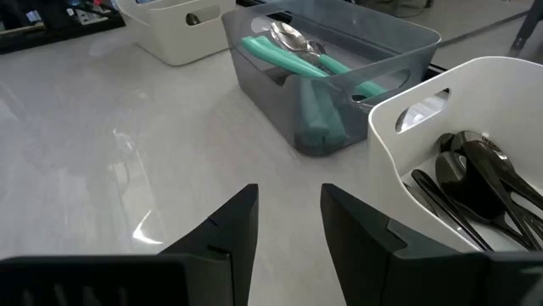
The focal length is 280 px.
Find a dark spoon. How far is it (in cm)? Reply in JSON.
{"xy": [462, 186], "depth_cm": 18.8}
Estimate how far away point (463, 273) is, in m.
0.043
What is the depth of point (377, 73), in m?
0.203
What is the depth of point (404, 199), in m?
0.143
